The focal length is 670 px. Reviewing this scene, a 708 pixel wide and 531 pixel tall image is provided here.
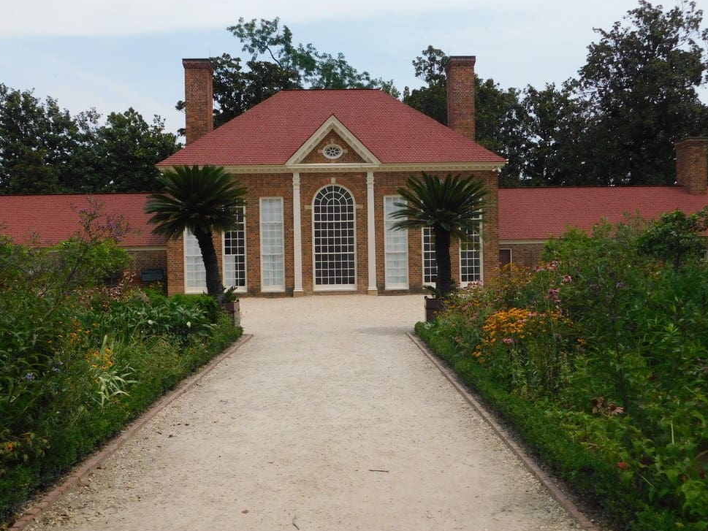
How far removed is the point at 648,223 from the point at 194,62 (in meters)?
19.4

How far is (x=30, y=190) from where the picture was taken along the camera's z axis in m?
40.1

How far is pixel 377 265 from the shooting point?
85.7ft

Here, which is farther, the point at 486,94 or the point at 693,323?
the point at 486,94

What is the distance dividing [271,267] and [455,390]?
17.8m

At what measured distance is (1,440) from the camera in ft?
15.8

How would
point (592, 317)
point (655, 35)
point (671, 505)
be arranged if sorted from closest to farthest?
point (671, 505) → point (592, 317) → point (655, 35)

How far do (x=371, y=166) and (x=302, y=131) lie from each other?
12.6 feet

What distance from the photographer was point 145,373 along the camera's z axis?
8.65m

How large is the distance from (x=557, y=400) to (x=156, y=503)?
4.23 meters

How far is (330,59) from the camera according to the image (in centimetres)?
4894

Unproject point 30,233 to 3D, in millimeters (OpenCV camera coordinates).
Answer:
(-12637, -1256, 26087)

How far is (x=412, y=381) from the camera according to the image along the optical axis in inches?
388

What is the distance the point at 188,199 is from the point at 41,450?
10.7 metres

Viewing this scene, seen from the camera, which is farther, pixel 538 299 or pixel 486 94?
pixel 486 94

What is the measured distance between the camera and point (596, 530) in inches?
172

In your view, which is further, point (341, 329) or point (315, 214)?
point (315, 214)

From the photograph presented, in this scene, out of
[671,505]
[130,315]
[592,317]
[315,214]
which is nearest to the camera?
[671,505]

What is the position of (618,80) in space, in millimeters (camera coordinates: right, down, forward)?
(16410, -11470, 41484)

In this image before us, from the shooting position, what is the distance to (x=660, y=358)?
656 cm

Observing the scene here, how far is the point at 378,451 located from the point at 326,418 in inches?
55.8

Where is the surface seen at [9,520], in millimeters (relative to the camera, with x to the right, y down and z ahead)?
(-2381, 1764, 4623)

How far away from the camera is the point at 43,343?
535 centimetres
